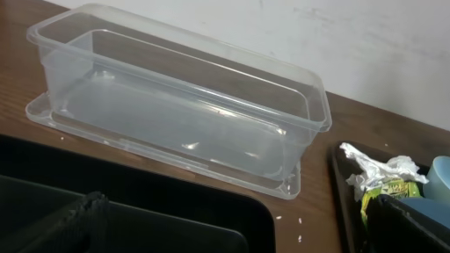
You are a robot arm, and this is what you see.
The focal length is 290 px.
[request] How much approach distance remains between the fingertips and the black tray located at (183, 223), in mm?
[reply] 119 millimeters more.
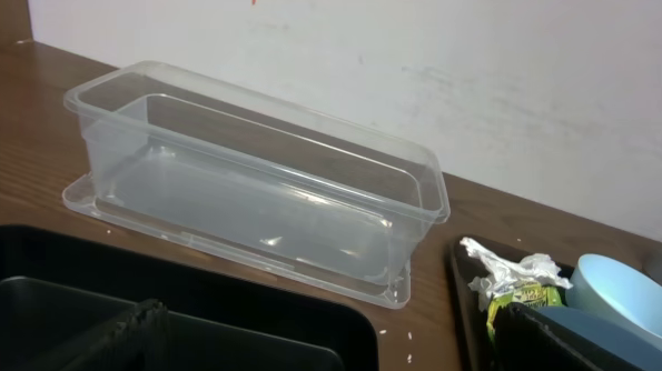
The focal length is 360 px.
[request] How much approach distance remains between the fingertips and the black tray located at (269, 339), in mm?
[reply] 120 millimeters more.
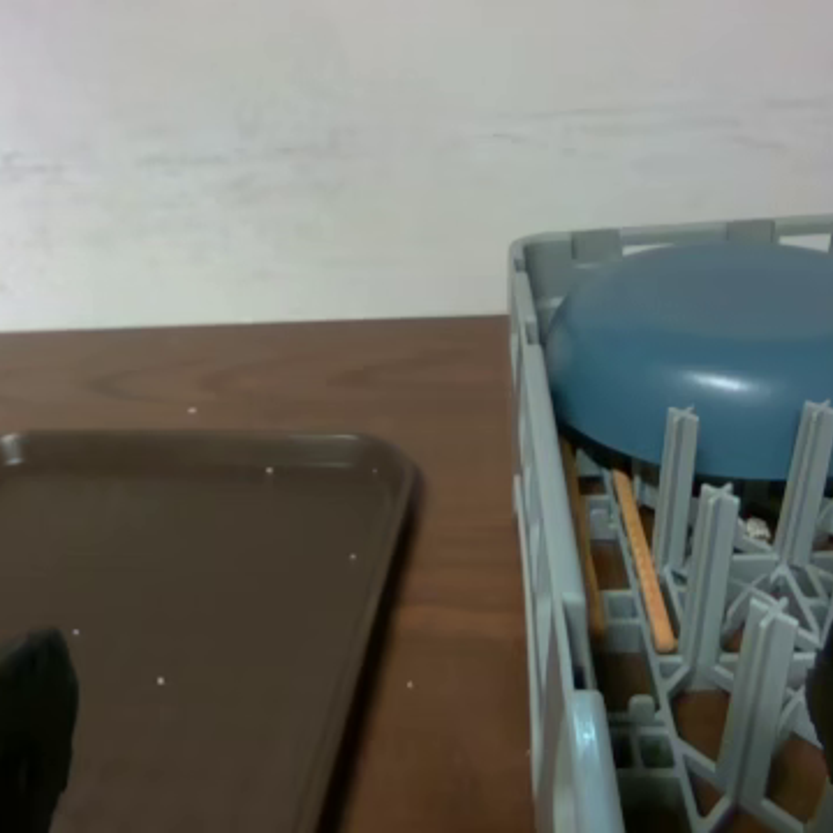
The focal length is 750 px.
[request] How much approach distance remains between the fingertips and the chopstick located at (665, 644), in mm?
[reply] 149 millimeters more.
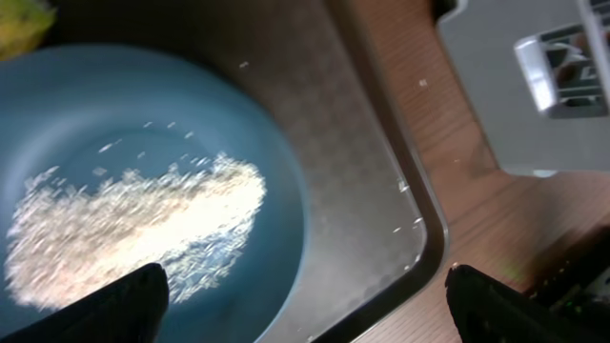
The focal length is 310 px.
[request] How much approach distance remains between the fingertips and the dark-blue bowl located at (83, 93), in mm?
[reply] 102 millimeters more.
